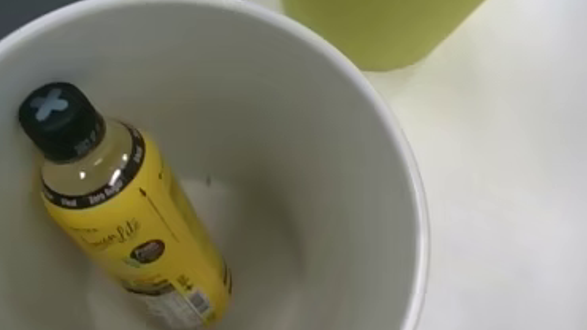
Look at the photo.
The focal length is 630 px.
Identify which is larger in the physical world, the bottle or the black cap @ (x=62, y=122).
The bottle
For horizontal centring in the photo, must the bottle travel left or right?
Right
Relative to the bottle @ (x=118, y=197), where is the black cap @ (x=62, y=122) along the camera's left/right, up/down and forward/back axes? Give it in mm.
Left 16 millimetres, up 32 millimetres, back 24 millimetres
